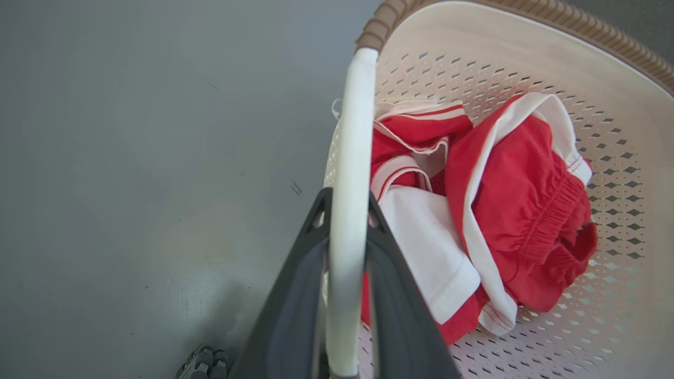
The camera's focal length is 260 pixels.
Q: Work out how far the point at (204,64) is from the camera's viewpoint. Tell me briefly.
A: In camera coordinates, the point at (204,64) has a depth of 0.243 meters.
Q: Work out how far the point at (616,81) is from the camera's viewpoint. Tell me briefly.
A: In camera coordinates, the point at (616,81) has a depth of 0.157 meters.
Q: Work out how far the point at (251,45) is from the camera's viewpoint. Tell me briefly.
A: In camera coordinates, the point at (251,45) has a depth of 0.254 meters.
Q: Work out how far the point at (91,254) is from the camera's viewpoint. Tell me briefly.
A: In camera coordinates, the point at (91,254) has a depth of 0.214 meters.
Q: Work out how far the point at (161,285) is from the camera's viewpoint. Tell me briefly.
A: In camera coordinates, the point at (161,285) has a depth of 0.225 meters.
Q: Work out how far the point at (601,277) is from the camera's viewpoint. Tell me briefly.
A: In camera coordinates, the point at (601,277) has a depth of 0.205 meters.
